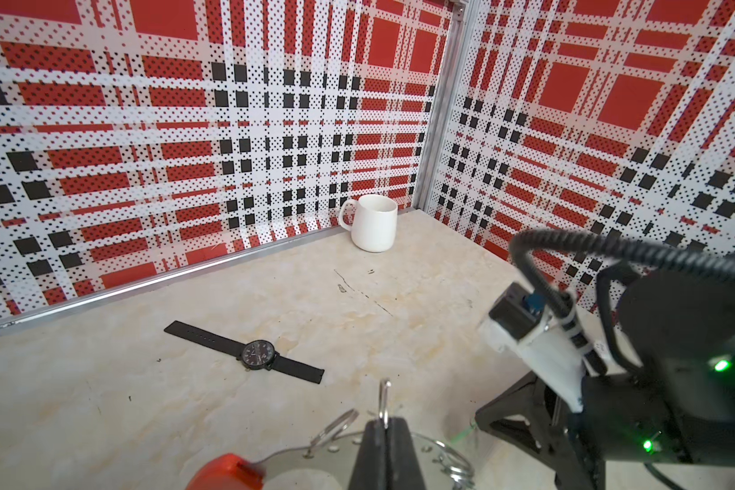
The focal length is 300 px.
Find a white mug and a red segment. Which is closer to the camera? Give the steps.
White mug: pixel (371, 230), depth ≈ 60.2 cm
Red segment: pixel (634, 92), depth ≈ 51.2 cm
Compare the depths: 51.2 < 60.2
Closer: red segment
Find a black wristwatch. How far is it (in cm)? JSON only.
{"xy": [258, 356], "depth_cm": 38.7}
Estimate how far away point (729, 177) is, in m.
0.46
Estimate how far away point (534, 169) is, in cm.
66.3
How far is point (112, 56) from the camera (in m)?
0.35
